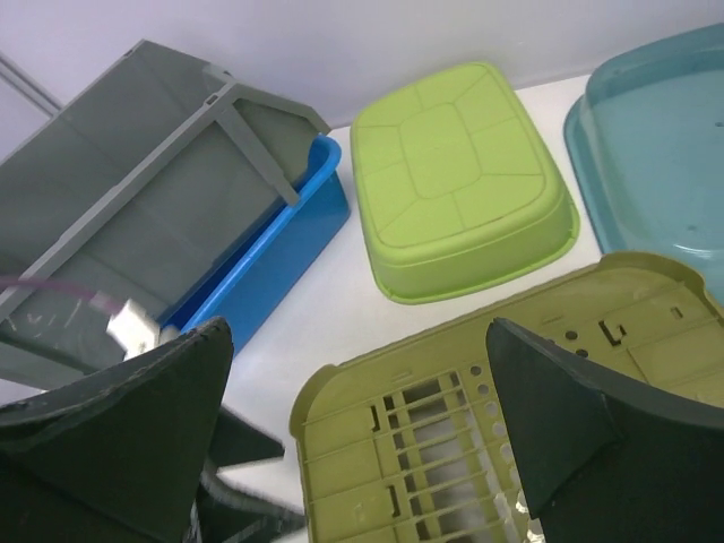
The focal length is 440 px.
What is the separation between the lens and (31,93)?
83.3 cm

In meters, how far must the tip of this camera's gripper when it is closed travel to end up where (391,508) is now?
0.23

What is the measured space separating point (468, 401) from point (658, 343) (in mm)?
139

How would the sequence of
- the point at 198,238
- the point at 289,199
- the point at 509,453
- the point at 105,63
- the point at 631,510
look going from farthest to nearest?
the point at 105,63 → the point at 289,199 → the point at 198,238 → the point at 509,453 → the point at 631,510

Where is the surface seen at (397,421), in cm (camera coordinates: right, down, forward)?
(2.7, 11.6, 34.7)

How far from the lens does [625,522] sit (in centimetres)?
7.5

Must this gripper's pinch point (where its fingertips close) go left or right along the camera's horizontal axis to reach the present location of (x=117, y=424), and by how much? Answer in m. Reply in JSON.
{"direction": "left", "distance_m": 0.044}

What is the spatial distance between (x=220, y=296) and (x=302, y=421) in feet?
0.72

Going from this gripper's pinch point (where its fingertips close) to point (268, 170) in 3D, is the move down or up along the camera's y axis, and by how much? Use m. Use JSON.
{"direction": "up", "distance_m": 0.139}

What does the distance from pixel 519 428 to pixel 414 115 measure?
57.6cm

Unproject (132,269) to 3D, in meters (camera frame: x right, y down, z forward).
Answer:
(-0.250, -0.005, 0.474)

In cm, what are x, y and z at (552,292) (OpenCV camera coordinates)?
(15.2, 1.4, 35.4)

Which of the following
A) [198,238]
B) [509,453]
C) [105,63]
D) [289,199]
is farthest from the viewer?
[105,63]

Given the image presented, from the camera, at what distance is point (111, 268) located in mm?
457

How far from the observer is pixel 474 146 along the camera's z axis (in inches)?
21.92

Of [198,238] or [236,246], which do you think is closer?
[198,238]

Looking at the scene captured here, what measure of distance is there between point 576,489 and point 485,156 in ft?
1.65

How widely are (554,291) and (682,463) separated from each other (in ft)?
1.03

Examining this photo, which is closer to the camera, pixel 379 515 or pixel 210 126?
pixel 379 515

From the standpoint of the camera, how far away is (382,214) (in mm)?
559

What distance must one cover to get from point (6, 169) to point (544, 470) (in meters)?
0.72

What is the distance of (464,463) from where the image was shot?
1.031 feet

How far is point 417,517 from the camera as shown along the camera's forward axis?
1.010 ft

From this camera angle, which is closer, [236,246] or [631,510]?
[631,510]

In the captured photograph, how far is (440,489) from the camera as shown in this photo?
12.26 inches

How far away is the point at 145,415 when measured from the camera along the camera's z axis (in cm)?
9.1

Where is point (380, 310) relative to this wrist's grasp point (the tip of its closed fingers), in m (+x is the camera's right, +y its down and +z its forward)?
(0.024, 0.030, 0.437)
